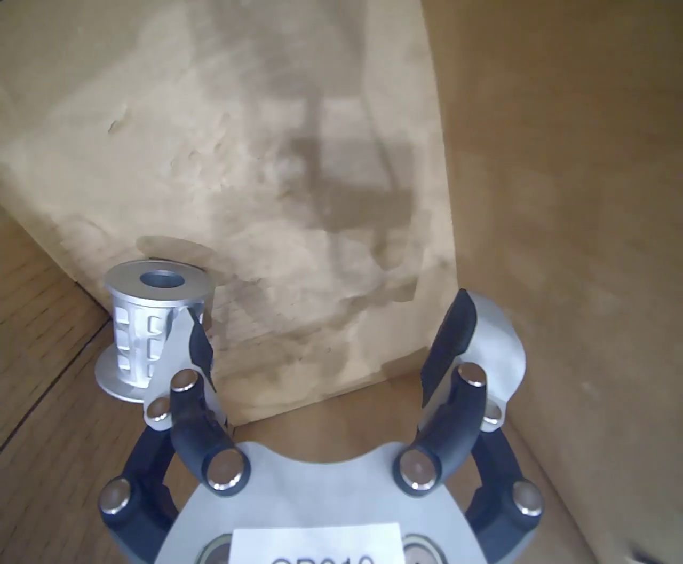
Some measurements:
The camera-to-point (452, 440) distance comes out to 6.7 cm.
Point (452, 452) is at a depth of 6.5 cm.
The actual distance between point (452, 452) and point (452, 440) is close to 0.3 cm.
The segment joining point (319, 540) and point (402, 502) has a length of 2.0 cm.
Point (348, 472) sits 6.2 cm from the camera.
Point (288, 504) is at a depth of 5.9 cm.
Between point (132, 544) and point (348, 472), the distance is 6.0 cm.
